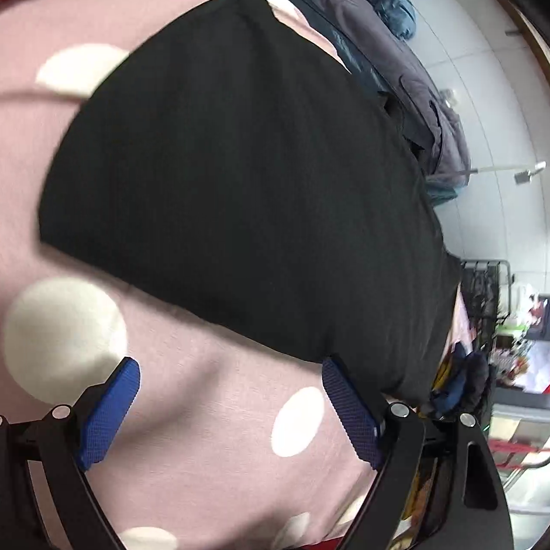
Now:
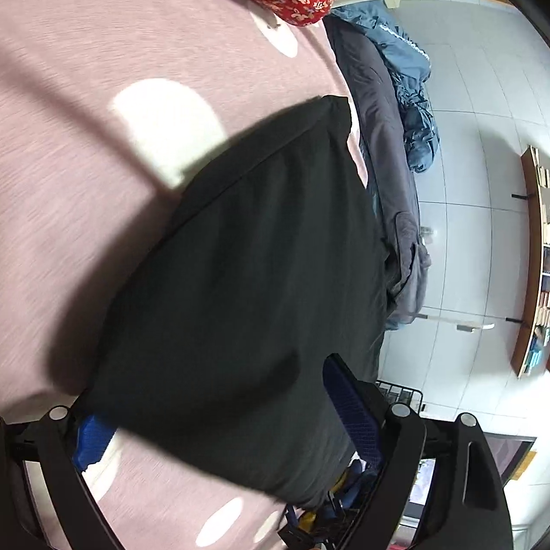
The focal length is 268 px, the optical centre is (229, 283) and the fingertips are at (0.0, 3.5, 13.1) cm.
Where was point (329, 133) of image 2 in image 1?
[242, 17]
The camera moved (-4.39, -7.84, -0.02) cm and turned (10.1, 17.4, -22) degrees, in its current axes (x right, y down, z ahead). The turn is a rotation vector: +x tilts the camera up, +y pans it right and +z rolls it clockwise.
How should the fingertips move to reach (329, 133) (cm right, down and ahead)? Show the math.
Same point in image 1: (242, 17)
Lens distortion: too large to triangulate
Depth ≈ 20.0 cm
Right of the camera ≈ 8.9 cm
Down from the camera ≈ -13.4 cm
Offset = (right, down, depth) − fingertips = (8.9, -13.4, 20.0) − (0.0, 3.5, 13.1) = (8.9, -16.9, 6.9) cm
Would closing now pinch that exact spot? no
